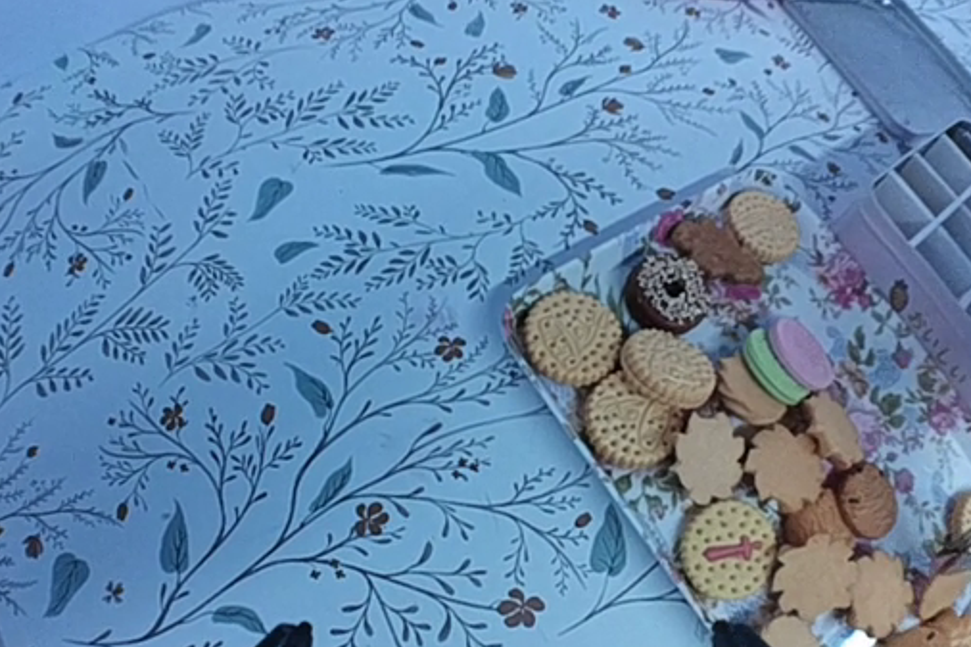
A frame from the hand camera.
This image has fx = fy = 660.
Operator: Swinging the camera to the left, is the flower-patterned rectangular tray located at <920, 432> lost from view earlier or later than the middle of the current shot?
Robot: earlier
Operator: Which half of the frame is the better place to drop a tool that must not touch the part of the flower-patterned rectangular tray located at <920, 432>, left or right?
Robot: left
